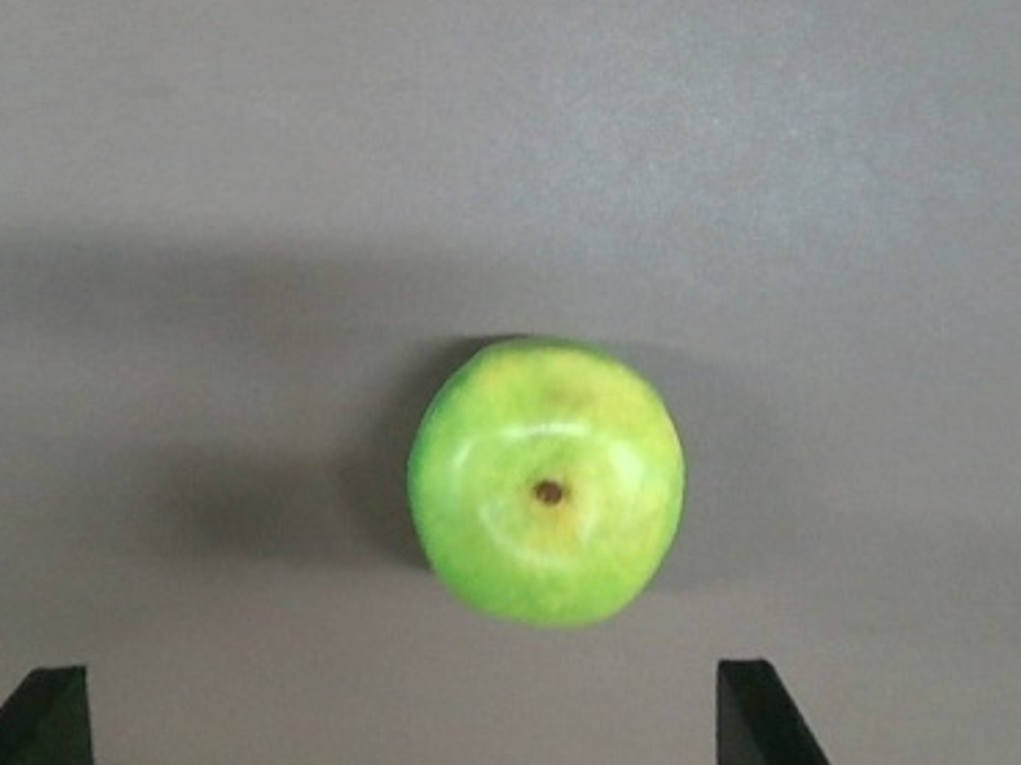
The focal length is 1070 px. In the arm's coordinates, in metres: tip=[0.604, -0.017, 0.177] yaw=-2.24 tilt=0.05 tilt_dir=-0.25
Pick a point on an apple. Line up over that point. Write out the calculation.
Apple: at (543, 469)
Spot straight below the gripper: (438, 491)
Error right in the picture: about 0.028 m
Error up in the picture: about 0.005 m
Picture right, in the arm's axes = (cos(yaw), sin(yaw)) = (cos(-2.24), sin(-2.24)) = (-0.620, -0.784)
Picture up, in the arm's axes = (-sin(yaw), cos(yaw)) = (0.784, -0.620)
Move = error right * picture right + error up * picture up = 0.028 * (-0.620, -0.784) + 0.005 * (0.784, -0.620) = (-0.013, -0.025) m
Goal = tip + move = (0.604, -0.017) + (-0.013, -0.025) = (0.591, -0.042) m
Length of the move = sqrt((-0.013)^2 + (-0.025)^2) = 0.028 m
Lined up before moving (within 0.02 m)? 0.028 >= 0.02, so no
